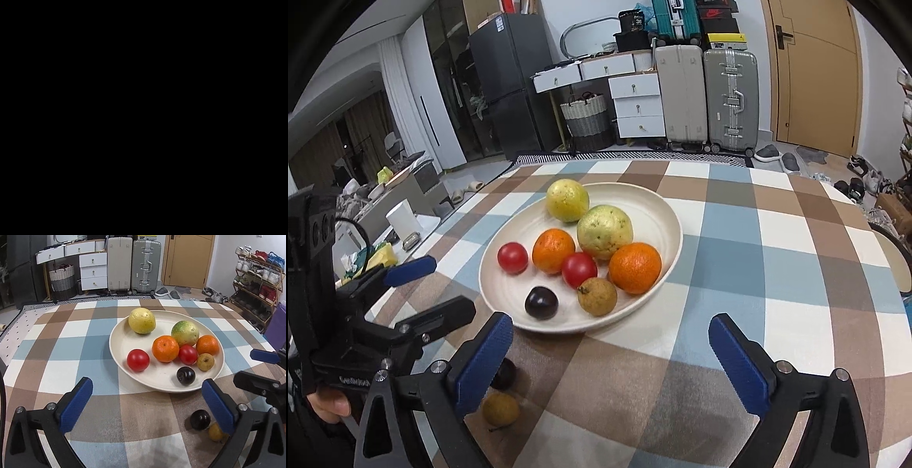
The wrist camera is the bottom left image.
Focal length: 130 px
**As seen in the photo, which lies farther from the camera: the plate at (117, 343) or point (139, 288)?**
Point (139, 288).

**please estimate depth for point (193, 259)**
About 172.0 cm.

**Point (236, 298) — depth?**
About 126.8 cm.

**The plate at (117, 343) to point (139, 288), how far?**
About 153.1 cm.

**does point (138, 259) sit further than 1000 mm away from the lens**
Yes.

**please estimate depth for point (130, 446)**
About 11.9 cm.

